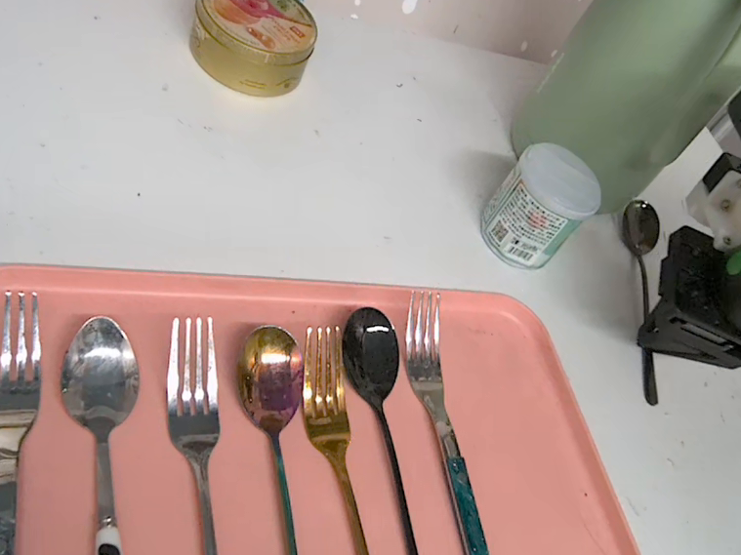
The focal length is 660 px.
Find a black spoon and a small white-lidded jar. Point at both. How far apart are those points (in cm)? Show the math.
Black spoon: at (371, 343), depth ≈ 39.8 cm
Small white-lidded jar: at (547, 197), depth ≈ 48.1 cm
Offset in the image plane ≈ 16.1 cm
Depth offset = 48.1 - 39.8 = 8.3 cm
Distance = √(offset in the image plane² + depth offset²) = √(16.1² + 8.3²) = 18.1 cm
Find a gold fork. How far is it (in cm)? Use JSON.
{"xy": [325, 401], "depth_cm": 38.5}
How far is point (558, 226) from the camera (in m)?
0.490
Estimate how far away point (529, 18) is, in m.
0.747
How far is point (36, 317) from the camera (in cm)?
34.7
